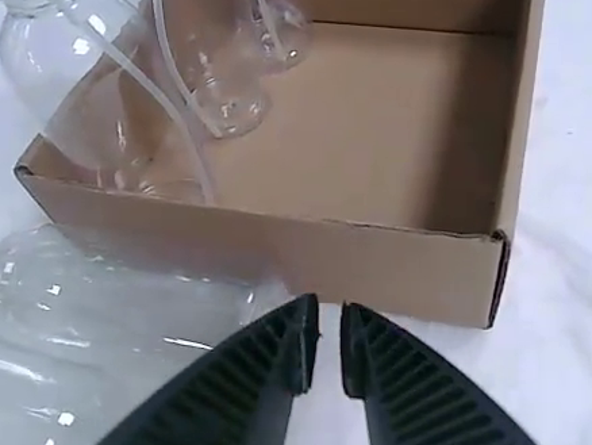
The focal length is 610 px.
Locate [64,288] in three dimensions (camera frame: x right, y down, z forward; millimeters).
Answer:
(-87, 25, 243)

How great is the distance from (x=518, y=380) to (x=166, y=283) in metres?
0.131

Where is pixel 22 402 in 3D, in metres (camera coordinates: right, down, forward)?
(-0.093, 0.062, 0.221)

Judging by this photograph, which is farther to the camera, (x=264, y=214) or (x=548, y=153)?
(x=548, y=153)

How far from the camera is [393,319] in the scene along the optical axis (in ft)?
0.700

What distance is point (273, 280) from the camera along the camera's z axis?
0.215m

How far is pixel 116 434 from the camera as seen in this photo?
9.1 centimetres

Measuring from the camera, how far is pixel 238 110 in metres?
0.278

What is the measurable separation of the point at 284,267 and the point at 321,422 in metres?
0.051

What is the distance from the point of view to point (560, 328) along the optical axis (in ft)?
0.659

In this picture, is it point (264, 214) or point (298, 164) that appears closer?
point (264, 214)

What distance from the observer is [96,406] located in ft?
0.706

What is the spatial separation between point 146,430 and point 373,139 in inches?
7.35

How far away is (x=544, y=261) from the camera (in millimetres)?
216

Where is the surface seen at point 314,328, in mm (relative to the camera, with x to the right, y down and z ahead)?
(4, 24, 138)

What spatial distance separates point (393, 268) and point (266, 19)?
0.149 m

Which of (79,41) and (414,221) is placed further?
(414,221)

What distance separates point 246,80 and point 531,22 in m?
0.133

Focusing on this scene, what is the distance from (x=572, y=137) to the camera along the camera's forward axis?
0.806 feet

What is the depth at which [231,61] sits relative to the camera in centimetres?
29.0
